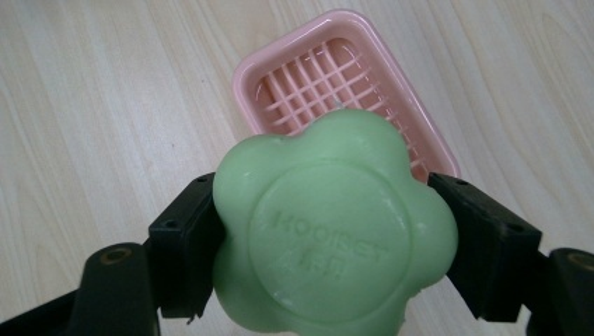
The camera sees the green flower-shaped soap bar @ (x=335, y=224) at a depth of 0.067 metres.
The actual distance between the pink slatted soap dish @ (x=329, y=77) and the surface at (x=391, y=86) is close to 0.037 metres.
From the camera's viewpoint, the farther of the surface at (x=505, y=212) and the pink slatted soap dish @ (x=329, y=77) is the pink slatted soap dish @ (x=329, y=77).
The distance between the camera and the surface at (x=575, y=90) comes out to 0.186 metres.
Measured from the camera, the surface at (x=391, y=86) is 0.163 metres away.
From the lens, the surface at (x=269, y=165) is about 0.071 metres away.
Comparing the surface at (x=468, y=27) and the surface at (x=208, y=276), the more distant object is the surface at (x=468, y=27).
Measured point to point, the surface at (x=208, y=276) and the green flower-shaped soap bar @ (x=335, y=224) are 0.036 metres apart.
